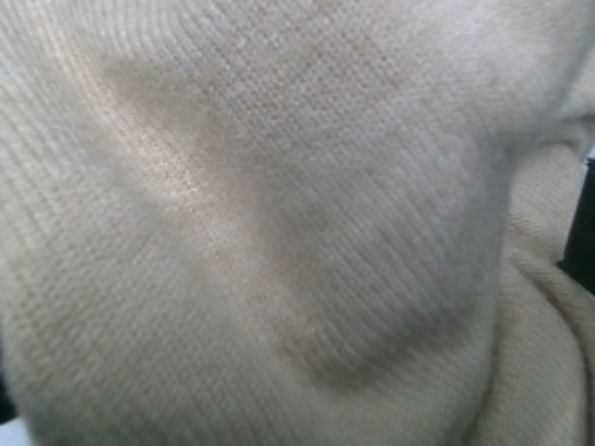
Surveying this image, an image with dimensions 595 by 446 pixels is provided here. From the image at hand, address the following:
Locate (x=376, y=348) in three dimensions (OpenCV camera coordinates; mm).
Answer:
(10, 16, 58)

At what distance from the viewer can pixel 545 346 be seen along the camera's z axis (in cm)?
7.5

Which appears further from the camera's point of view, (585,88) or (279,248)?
(585,88)

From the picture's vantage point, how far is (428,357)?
6.2 cm

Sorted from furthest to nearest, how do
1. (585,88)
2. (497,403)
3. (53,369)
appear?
(585,88) → (497,403) → (53,369)

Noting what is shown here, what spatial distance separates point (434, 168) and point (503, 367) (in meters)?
0.038

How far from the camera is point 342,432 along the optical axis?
0.187 feet

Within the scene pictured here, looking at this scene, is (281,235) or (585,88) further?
(585,88)

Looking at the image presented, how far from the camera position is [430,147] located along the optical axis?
54mm

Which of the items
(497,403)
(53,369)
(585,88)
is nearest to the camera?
(53,369)

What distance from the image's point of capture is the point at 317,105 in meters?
0.054

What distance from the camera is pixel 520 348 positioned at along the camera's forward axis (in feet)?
0.241

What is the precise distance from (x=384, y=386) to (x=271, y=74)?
42mm

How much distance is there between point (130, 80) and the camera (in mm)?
57

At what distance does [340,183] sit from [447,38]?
22 millimetres

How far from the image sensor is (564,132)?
0.103 meters

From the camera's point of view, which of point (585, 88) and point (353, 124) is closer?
point (353, 124)

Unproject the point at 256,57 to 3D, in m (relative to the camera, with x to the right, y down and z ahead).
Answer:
(-0.005, -0.020, 0.053)

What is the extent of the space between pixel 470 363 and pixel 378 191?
0.031 metres

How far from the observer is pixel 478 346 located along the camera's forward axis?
6.7cm

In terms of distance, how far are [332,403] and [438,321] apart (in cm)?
1.8

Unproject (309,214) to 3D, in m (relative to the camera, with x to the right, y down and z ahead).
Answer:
(0.001, -0.001, 0.056)
